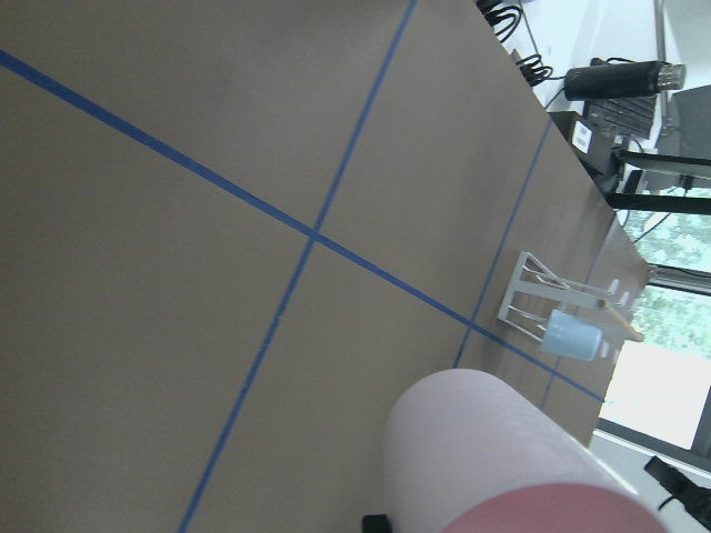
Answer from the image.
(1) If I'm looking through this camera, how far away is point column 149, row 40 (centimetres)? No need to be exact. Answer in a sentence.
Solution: The estimated depth of point column 149, row 40 from the camera is 42 centimeters.
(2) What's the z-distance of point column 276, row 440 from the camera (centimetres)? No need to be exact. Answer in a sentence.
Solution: Point column 276, row 440 is at a depth of 57 centimeters.
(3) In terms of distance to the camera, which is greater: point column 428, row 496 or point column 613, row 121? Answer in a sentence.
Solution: When point column 428, row 496 and point column 613, row 121 are compared by camera distance, the farther is point column 613, row 121.
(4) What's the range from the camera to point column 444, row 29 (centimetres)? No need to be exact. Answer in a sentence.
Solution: From the lens, point column 444, row 29 is about 63 centimeters away.
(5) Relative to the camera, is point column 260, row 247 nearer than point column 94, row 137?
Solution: no
